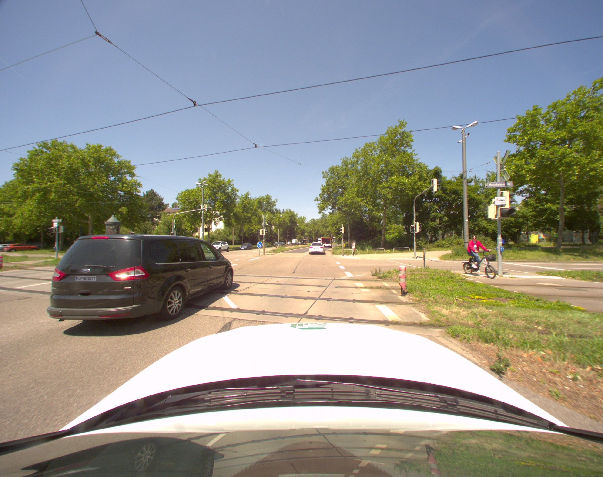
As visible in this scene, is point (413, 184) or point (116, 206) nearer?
point (413, 184)

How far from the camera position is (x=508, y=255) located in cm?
1855

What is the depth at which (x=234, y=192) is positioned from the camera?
4468 cm

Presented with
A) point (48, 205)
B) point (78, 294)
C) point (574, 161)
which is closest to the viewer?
point (78, 294)

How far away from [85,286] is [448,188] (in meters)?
33.7

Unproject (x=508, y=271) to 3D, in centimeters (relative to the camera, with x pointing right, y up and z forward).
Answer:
(990, -166, 1102)

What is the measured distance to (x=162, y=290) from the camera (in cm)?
433

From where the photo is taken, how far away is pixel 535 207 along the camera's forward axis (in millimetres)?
27864

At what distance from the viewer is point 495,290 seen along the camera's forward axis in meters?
6.70

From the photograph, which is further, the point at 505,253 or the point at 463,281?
the point at 505,253

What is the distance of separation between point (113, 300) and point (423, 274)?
9.94 m

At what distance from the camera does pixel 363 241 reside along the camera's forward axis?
38.3 meters

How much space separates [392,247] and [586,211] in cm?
2081

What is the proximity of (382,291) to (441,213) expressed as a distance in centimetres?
2873

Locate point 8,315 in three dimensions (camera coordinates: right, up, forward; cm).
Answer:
(-617, -161, 469)

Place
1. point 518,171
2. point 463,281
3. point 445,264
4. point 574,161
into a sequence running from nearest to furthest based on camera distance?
point 463,281, point 445,264, point 574,161, point 518,171

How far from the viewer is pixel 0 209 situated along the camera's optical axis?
148ft

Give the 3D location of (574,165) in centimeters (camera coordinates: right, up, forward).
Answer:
(1908, 500, 1603)

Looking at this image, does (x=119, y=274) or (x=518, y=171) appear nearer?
(x=119, y=274)

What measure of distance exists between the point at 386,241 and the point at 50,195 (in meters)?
46.1

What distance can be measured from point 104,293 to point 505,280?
37.5ft

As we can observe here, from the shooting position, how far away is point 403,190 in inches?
953

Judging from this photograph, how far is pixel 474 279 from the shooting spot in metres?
8.68
